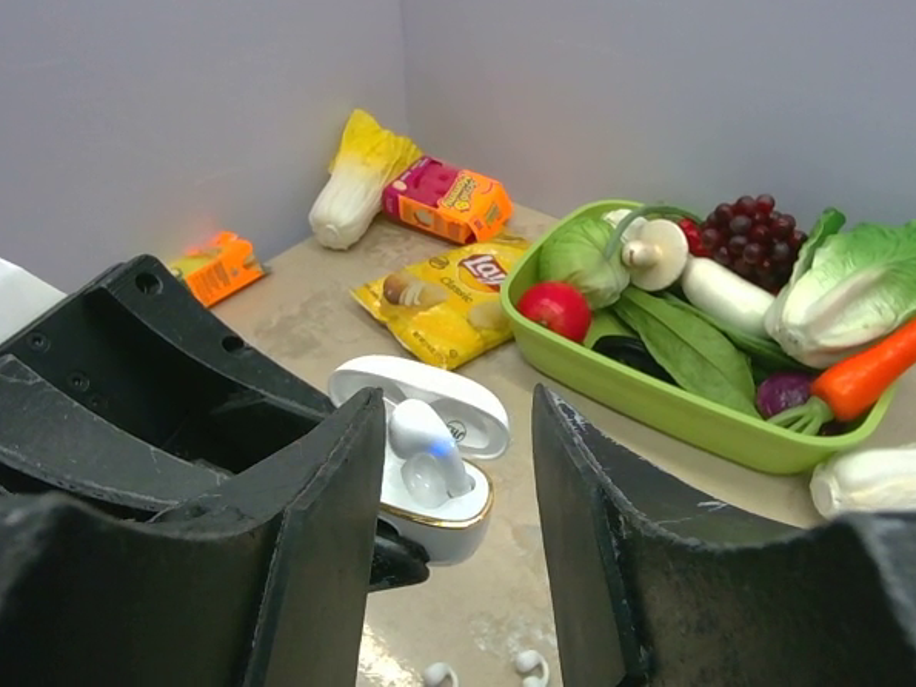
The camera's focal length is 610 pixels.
From the jaws, how far left or right is the charging case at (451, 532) in cm?
Approximately 0.1 centimeters left.
Please find the distance between the white earbud at (421, 439) and the gripper's fingertips. Give it in cm.
My estimate: 1.4 centimeters.
Is the lid at (471, 410) left or right of the gripper, and by how much in cm?
For the lid at (471, 410): 0.4 centimeters right.
